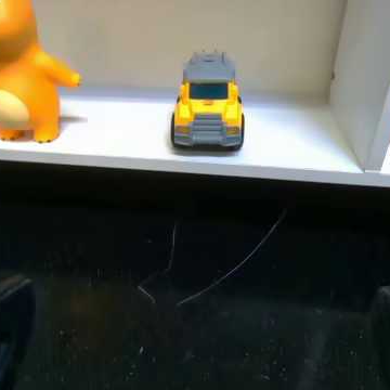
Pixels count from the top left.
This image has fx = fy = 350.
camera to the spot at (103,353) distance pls Its depth is about 9.7 inches.
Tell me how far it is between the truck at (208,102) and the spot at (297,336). Roughly 7.6 inches.
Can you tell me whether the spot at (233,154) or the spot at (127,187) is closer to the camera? The spot at (233,154).
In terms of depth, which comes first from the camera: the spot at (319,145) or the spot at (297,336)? Pretty sure it's the spot at (297,336).
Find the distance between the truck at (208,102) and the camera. About 11.2 inches from the camera.
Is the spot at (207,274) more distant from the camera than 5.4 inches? Yes.
